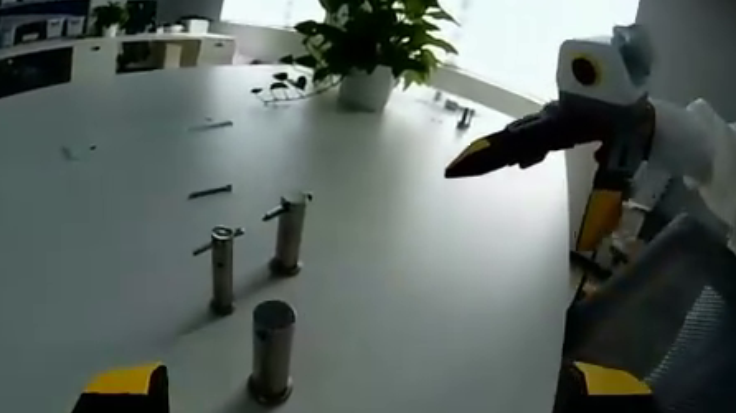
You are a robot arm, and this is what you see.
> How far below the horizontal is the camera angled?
27 degrees
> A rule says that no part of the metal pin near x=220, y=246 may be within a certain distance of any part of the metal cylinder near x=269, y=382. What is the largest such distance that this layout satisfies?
0.055 m
